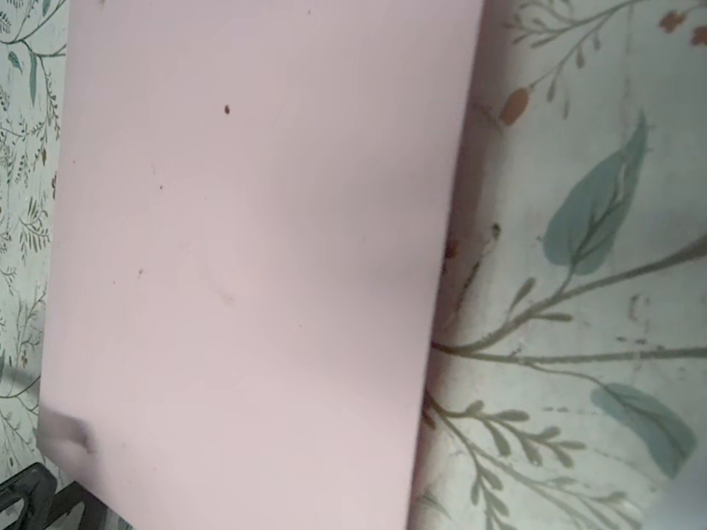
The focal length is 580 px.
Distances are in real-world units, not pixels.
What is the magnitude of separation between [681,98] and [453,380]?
0.075 meters

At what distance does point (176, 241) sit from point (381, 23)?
0.115 meters

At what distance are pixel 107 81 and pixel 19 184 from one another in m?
0.174

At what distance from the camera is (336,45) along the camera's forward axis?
0.181 m

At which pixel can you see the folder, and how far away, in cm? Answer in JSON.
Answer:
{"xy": [265, 202], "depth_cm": 19.8}

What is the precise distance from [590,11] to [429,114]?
1.62 inches

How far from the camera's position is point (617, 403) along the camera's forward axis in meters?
0.130

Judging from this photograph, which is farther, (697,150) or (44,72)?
(44,72)

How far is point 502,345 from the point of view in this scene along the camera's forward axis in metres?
0.147

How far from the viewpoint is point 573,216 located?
13.8 cm

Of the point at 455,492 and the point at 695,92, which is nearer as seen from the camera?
the point at 695,92

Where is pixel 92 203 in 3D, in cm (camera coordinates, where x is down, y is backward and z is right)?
(-3.0, -28.3, -13.6)

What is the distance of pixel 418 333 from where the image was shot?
161mm

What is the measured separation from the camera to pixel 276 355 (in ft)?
0.631

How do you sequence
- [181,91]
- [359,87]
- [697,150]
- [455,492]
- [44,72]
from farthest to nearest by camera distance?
[44,72] > [181,91] > [359,87] > [455,492] > [697,150]

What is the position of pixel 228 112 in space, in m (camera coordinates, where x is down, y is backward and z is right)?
(-0.053, -0.213, -0.048)

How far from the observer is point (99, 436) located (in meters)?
0.275

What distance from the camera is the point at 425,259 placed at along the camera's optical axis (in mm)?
161
